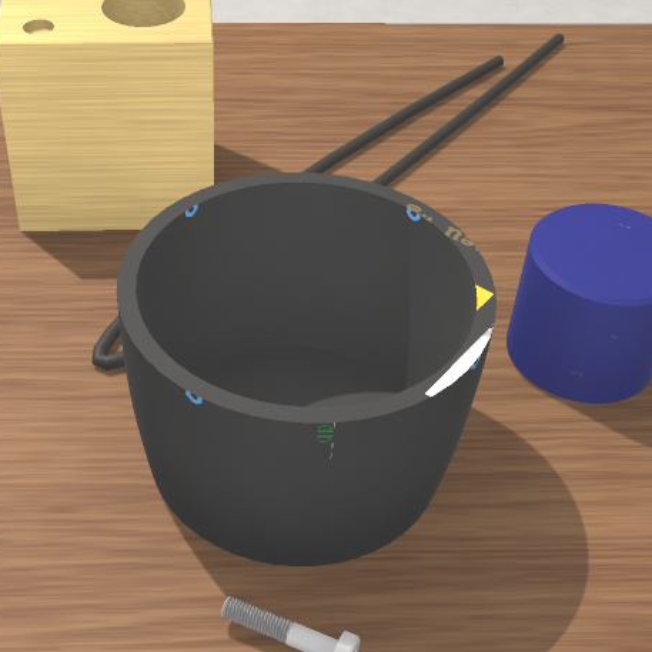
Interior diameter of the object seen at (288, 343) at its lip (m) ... 0.088
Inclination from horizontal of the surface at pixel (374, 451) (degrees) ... 88
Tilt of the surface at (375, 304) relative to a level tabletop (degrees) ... 84
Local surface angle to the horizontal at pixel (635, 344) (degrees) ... 90
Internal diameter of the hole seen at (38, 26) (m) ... 0.010
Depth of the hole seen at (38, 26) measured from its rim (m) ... 0.003
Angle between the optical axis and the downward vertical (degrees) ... 47
